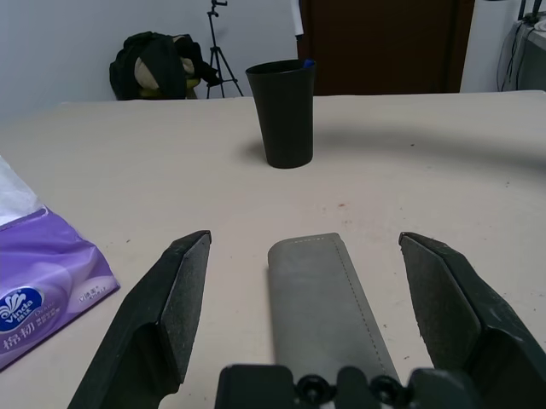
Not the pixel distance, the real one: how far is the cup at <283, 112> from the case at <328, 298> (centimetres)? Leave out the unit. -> 23.8
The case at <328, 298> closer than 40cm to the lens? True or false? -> true
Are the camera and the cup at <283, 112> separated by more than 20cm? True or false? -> true
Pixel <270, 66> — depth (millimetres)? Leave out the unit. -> 412
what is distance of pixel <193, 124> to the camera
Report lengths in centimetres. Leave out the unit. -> 62.9
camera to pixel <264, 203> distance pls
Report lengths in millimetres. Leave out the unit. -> 352
